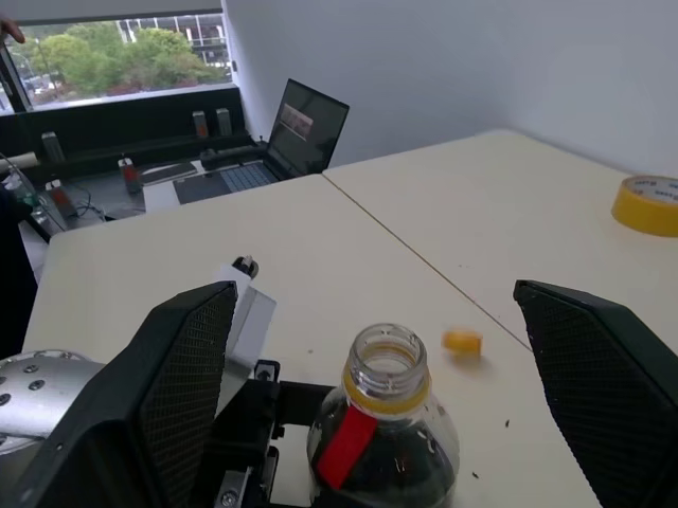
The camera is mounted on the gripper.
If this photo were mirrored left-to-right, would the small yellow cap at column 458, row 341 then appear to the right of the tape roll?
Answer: yes
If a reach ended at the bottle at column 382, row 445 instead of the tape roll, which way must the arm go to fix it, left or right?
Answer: right
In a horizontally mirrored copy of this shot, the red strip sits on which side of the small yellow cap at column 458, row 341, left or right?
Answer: right
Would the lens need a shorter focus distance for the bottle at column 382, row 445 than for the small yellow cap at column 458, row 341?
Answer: yes
